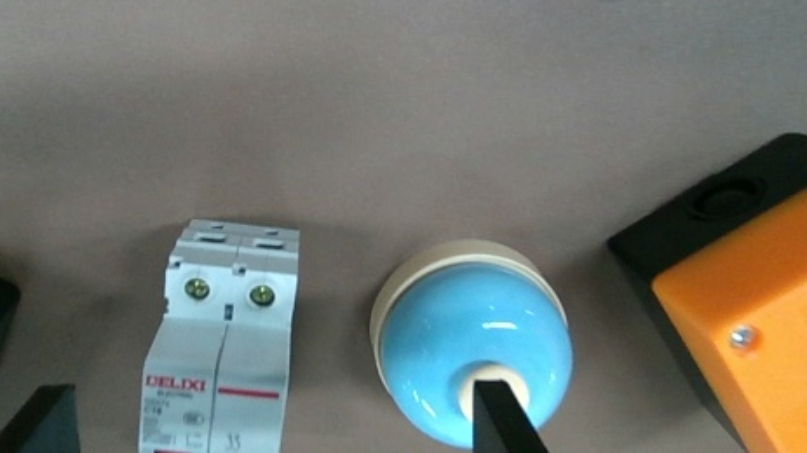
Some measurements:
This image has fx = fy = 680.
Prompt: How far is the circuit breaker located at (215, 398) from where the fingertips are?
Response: Approximately 1.5 centimeters.

